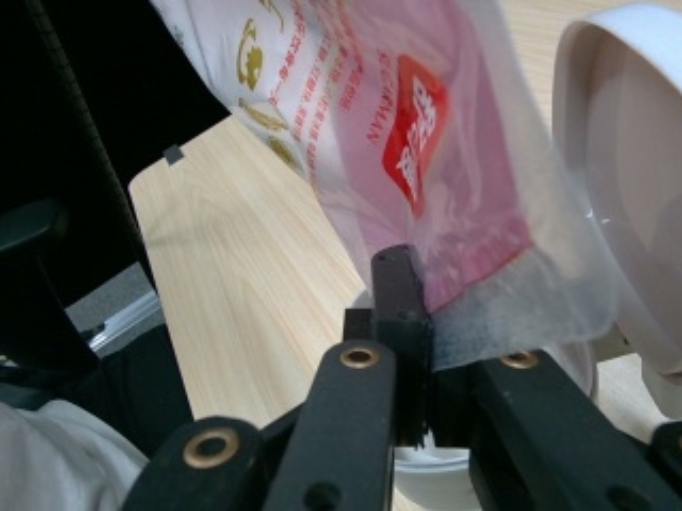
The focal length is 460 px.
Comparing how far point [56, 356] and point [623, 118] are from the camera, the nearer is point [623, 118].
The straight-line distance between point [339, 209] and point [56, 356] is 0.516 metres.
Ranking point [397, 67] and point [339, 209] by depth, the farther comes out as point [339, 209].
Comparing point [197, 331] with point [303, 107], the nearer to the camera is point [303, 107].
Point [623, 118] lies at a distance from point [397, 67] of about 0.068 metres.
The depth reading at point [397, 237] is 0.112 metres.
